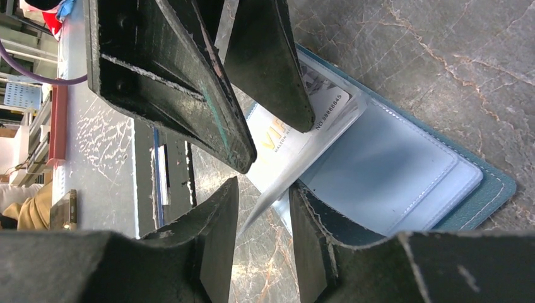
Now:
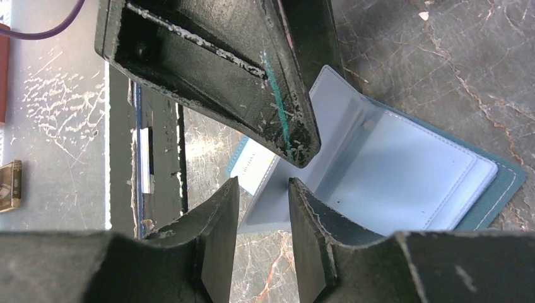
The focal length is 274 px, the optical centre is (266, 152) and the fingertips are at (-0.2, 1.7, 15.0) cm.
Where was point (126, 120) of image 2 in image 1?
[146, 141]
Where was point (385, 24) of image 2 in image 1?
[347, 8]
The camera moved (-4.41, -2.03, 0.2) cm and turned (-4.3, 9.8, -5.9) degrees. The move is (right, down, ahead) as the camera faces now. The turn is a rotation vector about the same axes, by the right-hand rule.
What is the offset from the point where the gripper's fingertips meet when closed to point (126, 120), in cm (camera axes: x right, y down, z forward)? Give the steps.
Same point in image 1: (146, 141)
Lens distortion: small
Without the rotation = (146, 141) rotated by (4.3, -9.8, 5.9) degrees = (87, 102)
Shift in x = 87 − 126 = -39 px
Pixels from centre = 87 − 266 = -179 px
Depth = (focal length × move right − pixels from centre × move ahead) / shift = (274 × (-4.41) − (-179) × 0.2) / (-39) = (-1208.34 − (-35.8)) / (-39) = -1172.54 / (-39) = 30.1 cm
Right of the camera = (x − centre x) × depth / focal length = (126 − 266) × 30.1 / 274 = -15.4 cm
Down from the camera = (y − centre y) × depth / focal length = (120 − 152) × 30.1 / 274 = -3.5 cm
From the fingertips = (right, down, depth) − fingertips = (-15.4, -3.5, 30.1) − (-0.2, 1.7, 15.0) = (-15.2, -5.2, 15.1) cm
Would the fingertips close on that exact spot? no
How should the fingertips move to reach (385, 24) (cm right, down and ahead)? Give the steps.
Same point in image 1: (347, 8)
Lens distortion: small
Without the rotation = (347, 8) rotated by (4.3, -9.8, 5.9) degrees = (316, -6)
Shift in x = 316 − 385 = -69 px
Pixels from centre = 316 − 266 = 50 px
Depth = (focal length × move right − pixels from centre × move ahead) / shift = (274 × (-4.41) − 50 × 0.2) / (-69) = (-1208.34 − 10) / (-69) = -1218.34 / (-69) = 17.7 cm
Right of the camera = (x − centre x) × depth / focal length = (385 − 266) × 17.7 / 274 = 7.7 cm
Down from the camera = (y − centre y) × depth / focal length = (24 − 152) × 17.7 / 274 = -8.3 cm
From the fingertips = (right, down, depth) − fingertips = (7.7, -8.3, 17.7) − (-0.2, 1.7, 15.0) = (7.9, -10.0, 2.7) cm
Would the fingertips close on that exact spot? no
